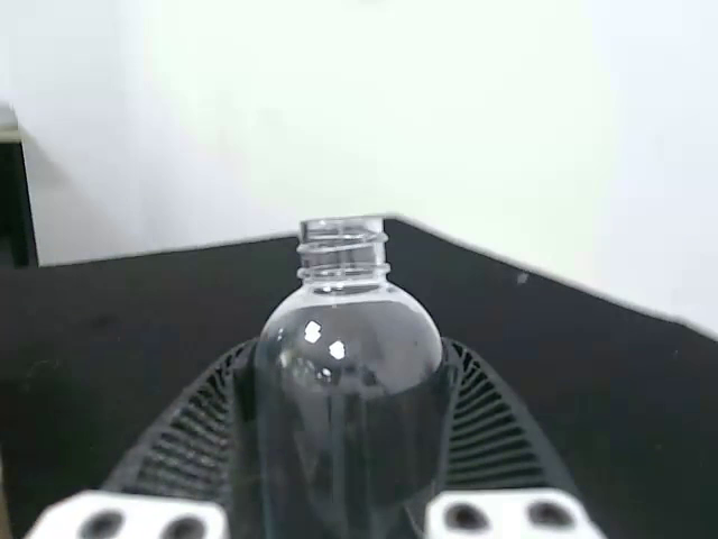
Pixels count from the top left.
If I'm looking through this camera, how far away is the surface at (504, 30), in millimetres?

The camera is 417 millimeters from the surface at (504, 30).

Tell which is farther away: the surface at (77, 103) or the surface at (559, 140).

The surface at (77, 103), by depth.

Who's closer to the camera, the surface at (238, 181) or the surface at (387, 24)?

The surface at (387, 24), by the look of it.

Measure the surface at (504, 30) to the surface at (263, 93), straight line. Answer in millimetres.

I get 361 millimeters.

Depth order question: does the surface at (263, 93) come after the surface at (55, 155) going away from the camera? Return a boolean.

false

